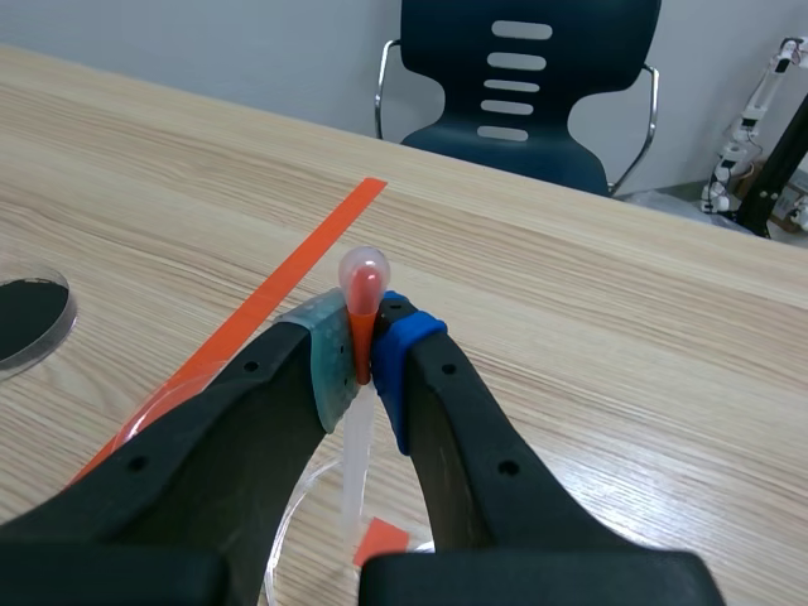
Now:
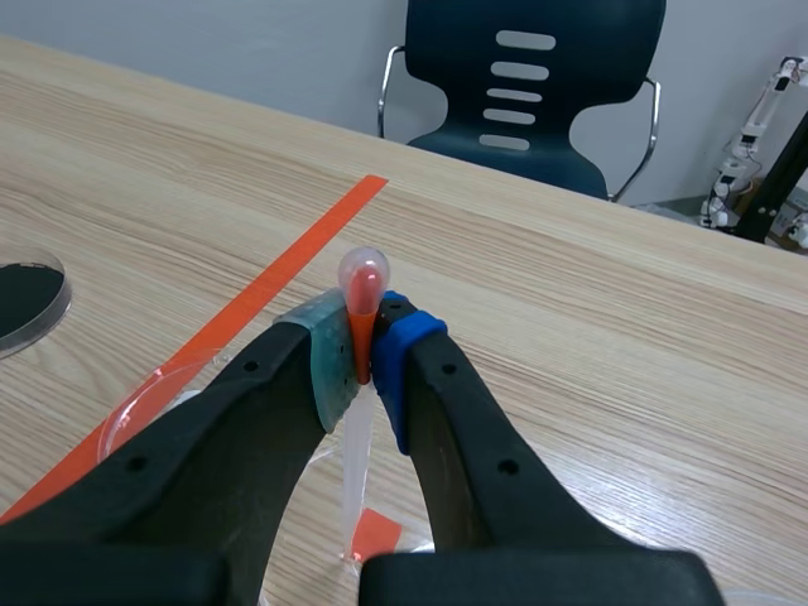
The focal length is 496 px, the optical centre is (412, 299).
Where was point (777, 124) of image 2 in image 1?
[777, 107]
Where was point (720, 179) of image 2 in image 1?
[720, 164]
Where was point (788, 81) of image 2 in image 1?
[788, 63]
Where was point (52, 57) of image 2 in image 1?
[47, 65]
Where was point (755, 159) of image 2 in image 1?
[756, 143]
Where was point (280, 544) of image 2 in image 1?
[289, 555]
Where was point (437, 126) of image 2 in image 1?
[435, 119]
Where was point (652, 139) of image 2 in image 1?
[651, 127]
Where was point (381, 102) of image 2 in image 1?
[378, 97]
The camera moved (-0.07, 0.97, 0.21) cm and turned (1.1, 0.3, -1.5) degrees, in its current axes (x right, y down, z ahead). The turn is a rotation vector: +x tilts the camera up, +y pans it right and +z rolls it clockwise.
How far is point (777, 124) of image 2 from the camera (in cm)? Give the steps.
In image 1: (777, 107)
Lens distortion: too large to triangulate
Estimated depth ≈ 133.7 cm
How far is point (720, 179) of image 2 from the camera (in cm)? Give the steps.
In image 1: (720, 164)
Lens distortion: small
Without the rotation = (720, 164) rotated by (-1.1, -0.3, 1.5) degrees = (718, 183)
Disparity in y = 183 - 179 = 4 px, too small to triangulate
Estimated depth ≈ 146.9 cm
